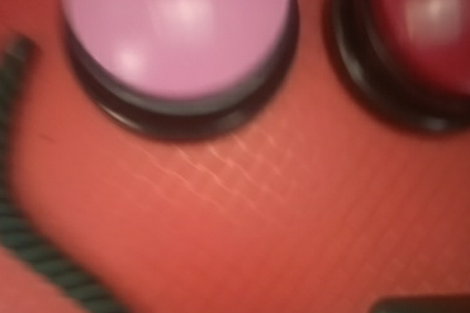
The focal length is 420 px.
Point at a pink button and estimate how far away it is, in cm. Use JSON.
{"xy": [177, 0], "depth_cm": 12.0}
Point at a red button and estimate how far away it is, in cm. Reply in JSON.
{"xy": [454, 0], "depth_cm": 12.0}
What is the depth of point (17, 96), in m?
0.15
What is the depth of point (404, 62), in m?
0.13
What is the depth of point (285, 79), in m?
0.16
